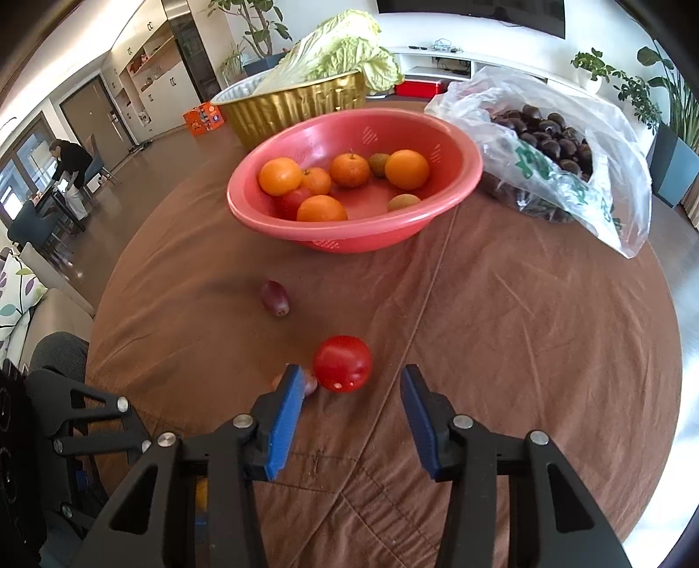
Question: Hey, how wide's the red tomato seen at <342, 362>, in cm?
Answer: Something like 3.1 centimetres.

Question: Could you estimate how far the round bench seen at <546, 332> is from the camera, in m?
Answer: Close to 0.139 metres.

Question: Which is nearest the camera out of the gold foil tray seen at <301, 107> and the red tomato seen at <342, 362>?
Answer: That would be the red tomato.

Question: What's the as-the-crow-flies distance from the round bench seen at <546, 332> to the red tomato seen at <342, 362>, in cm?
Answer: Around 13.1 centimetres, point to point.

